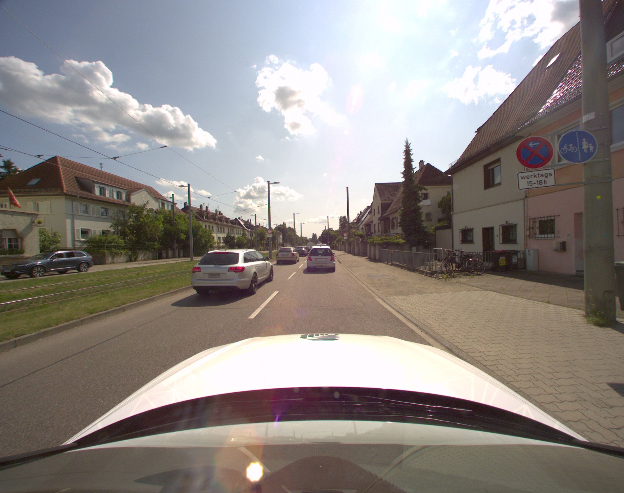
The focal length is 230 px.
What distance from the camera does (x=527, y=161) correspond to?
13.9 feet

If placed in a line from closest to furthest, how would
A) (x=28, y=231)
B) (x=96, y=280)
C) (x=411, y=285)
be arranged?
1. (x=411, y=285)
2. (x=96, y=280)
3. (x=28, y=231)

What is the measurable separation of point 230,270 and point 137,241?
35.5 m

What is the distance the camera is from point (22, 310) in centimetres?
573

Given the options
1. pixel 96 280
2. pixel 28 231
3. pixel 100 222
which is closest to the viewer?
pixel 96 280

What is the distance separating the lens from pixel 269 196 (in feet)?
86.3

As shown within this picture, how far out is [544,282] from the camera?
7393mm

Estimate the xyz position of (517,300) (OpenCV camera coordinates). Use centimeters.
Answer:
(480, 131, 556)

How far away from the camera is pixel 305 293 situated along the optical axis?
7.50 metres

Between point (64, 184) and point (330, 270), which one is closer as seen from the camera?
point (330, 270)

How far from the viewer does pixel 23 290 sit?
9477 millimetres

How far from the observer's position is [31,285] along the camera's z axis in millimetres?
10670

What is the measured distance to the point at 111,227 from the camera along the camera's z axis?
32.7 meters

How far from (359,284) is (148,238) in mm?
36820

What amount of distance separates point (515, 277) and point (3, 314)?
1503 centimetres

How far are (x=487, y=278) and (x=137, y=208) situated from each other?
4159cm

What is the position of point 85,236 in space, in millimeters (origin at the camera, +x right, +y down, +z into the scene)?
(-28056, -964, 28312)

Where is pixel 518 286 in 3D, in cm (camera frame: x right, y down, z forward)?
(609, 124, 703)

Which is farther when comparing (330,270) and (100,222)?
(100,222)

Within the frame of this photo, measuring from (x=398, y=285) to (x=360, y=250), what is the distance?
835 inches

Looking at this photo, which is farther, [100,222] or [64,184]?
[100,222]

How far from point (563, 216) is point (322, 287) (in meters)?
9.48

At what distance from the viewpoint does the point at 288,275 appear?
41.1ft
